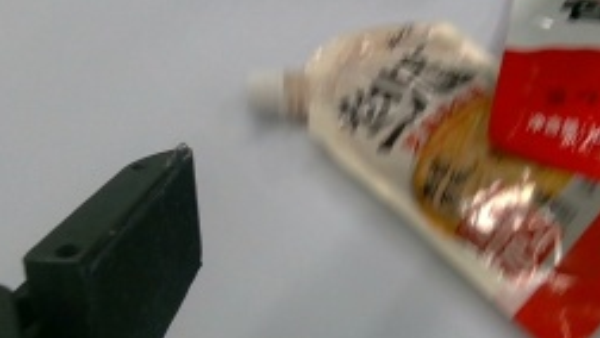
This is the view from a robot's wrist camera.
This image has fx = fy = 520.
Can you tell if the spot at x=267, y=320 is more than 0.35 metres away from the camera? no
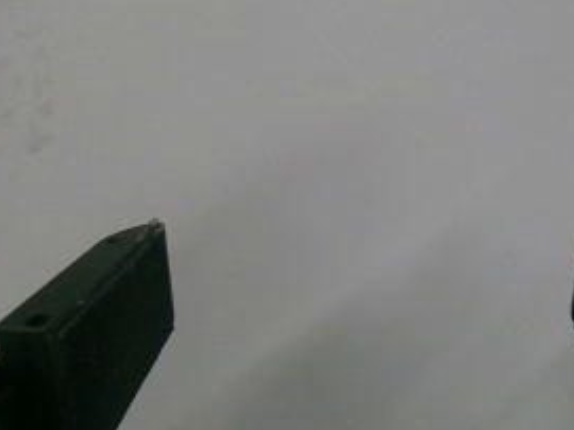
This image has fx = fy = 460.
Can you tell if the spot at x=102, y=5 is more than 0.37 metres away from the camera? no
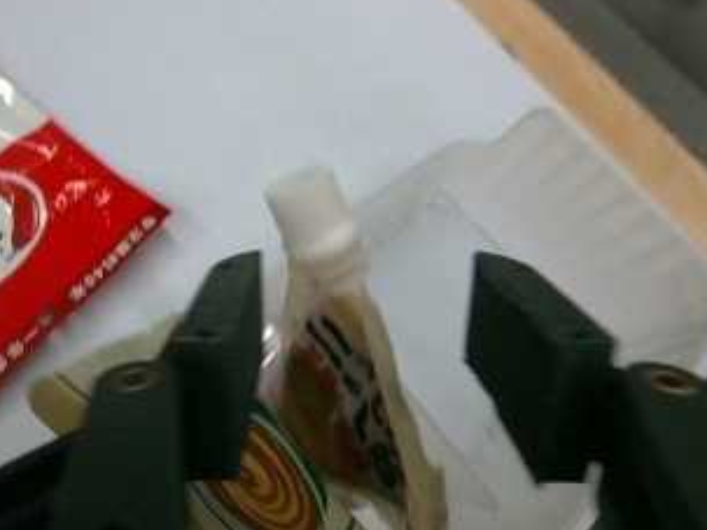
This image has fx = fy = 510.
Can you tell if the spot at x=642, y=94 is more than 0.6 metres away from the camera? yes
